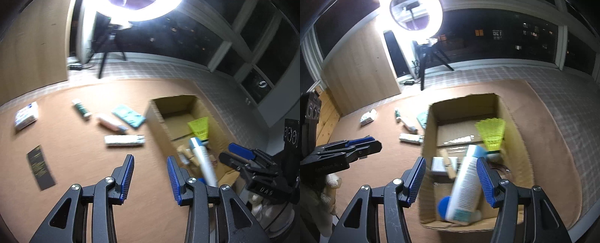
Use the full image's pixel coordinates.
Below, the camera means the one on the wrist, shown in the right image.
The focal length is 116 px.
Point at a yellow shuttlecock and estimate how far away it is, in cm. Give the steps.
Pixel: (492, 134)
Edge pixels: (489, 118), (493, 151)
Span in the image = √((493 - 489)² + (151 - 118)²) = 33 px
Physical span ≈ 6.2 cm
Distance = focal length × physical span / span in the image = 116 × 6.2 / 33 = 21.8 cm
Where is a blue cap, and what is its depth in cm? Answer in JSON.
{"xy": [443, 207], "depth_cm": 16.1}
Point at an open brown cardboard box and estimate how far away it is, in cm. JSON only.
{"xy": [515, 130], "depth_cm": 18.5}
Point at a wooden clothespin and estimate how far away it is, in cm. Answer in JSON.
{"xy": [447, 164], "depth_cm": 19.6}
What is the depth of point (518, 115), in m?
0.271
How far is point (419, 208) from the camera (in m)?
0.136
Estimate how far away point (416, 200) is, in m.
0.199
